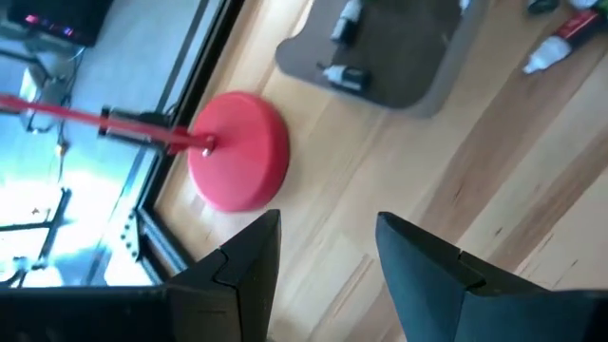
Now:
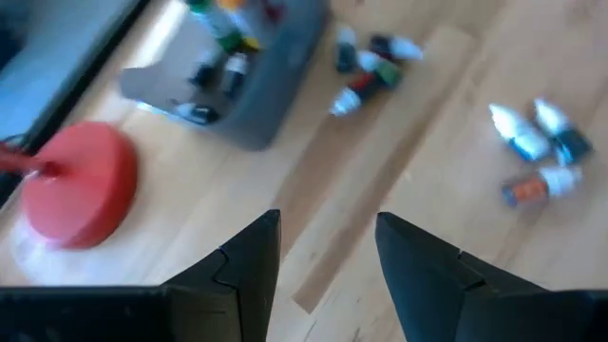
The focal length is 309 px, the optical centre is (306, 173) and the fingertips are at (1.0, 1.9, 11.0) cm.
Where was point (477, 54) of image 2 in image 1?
out of view
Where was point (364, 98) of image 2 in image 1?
[576, 46]
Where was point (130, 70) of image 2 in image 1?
[283, 43]
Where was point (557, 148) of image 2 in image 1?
out of view
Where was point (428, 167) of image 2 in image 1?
out of view
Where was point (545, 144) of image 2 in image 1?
out of view
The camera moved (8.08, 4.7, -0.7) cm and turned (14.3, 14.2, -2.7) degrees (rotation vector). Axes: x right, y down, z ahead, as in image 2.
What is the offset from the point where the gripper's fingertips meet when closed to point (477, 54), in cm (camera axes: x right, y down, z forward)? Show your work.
In image 1: out of view, so can't triangulate
Depth ≈ 26.6 cm
Right of the camera ≈ 14.9 cm
Down from the camera ≈ -10.4 cm
From the fingertips = (right, down, depth) − fingertips = (14.9, -10.4, 26.6) − (1.0, 1.9, 11.0) = (13.9, -12.3, 15.6) cm
Between the fingers? no
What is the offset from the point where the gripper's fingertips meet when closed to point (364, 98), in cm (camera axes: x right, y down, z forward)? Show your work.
In image 1: (576, 46)
Lens distortion: small
Without the rotation = (576, 46) rotated by (-14.3, -14.2, 2.7) degrees = (456, 150)
Parallax in x = 456 − 364 = 92 px
Pixels from centre = 456 − 306 = 150 px
Depth = (focal length × move right − pixels from centre × move ahead) / parallax = (309 × 8.08 − 150 × (-0.7)) / 92 = (2496.72 − (-105)) / 92 = 2601.72 / 92 = 28.3 cm
Right of the camera = (x − centre x) × depth / focal length = (364 − 306) × 28.3 / 309 = 5.3 cm
Down from the camera = (y − centre y) × depth / focal length = (98 − 173) × 28.3 / 309 = -6.9 cm
From the fingertips = (right, down, depth) − fingertips = (5.3, -6.9, 28.3) − (1.0, 1.9, 11.0) = (4.3, -8.8, 17.3) cm
Between the fingers? no
